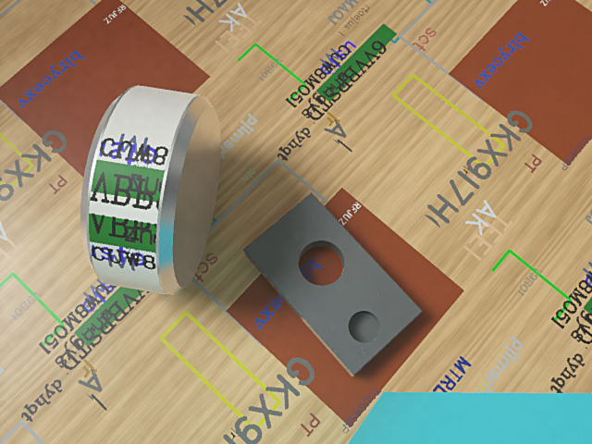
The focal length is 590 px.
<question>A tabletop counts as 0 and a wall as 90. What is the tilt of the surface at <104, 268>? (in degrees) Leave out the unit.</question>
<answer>67</answer>
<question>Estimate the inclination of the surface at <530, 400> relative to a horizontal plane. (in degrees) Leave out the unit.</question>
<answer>90</answer>
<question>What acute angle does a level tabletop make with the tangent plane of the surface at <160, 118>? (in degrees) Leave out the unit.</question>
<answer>22</answer>
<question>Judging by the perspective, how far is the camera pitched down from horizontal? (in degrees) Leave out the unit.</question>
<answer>74</answer>
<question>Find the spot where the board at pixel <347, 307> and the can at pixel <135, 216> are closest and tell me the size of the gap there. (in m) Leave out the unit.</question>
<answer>0.019</answer>
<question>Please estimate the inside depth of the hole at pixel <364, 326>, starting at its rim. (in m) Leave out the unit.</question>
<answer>0.007</answer>
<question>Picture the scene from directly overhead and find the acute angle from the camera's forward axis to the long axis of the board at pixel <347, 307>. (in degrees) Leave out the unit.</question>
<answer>42</answer>
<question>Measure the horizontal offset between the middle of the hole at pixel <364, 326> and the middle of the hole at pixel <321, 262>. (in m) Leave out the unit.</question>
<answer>0.035</answer>
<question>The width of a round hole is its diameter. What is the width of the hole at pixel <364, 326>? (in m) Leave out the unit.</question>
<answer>0.014</answer>
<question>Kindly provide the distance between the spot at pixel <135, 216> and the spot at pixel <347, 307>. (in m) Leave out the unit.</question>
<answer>0.108</answer>
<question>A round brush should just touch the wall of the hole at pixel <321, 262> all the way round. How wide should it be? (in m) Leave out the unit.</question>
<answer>0.022</answer>
